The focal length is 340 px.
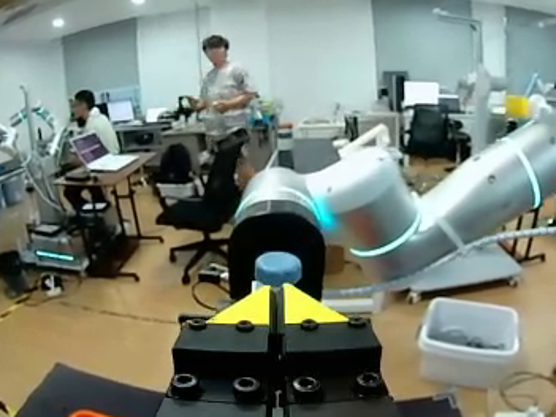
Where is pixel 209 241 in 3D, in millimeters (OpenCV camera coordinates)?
(-476, 241, 2338)

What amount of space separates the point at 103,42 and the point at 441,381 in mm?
6141

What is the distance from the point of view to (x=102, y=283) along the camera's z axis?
82.49 inches

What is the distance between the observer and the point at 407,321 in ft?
5.426

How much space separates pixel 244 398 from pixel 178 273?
7.566ft

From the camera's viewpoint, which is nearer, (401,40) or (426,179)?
(426,179)

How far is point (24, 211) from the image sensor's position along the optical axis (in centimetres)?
342.4

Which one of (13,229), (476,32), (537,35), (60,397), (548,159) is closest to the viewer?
(548,159)

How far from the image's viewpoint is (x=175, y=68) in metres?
4.719

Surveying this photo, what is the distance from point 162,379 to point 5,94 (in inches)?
194.38

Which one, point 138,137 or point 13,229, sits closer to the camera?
point 13,229

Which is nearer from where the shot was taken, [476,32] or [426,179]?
[476,32]

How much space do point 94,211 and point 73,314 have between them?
0.942m

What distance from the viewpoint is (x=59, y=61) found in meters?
4.836

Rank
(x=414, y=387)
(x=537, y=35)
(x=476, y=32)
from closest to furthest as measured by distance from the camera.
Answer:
1. (x=414, y=387)
2. (x=476, y=32)
3. (x=537, y=35)

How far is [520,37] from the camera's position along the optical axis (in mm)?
3994

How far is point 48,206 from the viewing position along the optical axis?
2.281 metres

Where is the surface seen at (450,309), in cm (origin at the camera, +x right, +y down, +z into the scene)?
(76.9, 48.0, 133.3)

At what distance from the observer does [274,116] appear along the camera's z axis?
3953 millimetres

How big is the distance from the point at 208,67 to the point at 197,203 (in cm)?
338.6

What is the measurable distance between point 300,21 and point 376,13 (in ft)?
3.804

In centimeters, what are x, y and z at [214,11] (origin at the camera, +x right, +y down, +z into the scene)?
(-91.6, -278.4, 416.0)

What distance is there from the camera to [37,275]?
209.2 centimetres
